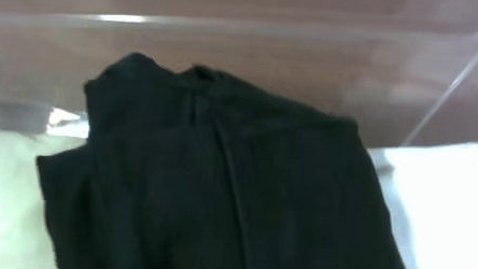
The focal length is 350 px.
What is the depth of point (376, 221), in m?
0.117
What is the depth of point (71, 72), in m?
0.239
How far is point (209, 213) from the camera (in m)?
0.113
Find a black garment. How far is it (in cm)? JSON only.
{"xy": [219, 220], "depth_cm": 11.2}
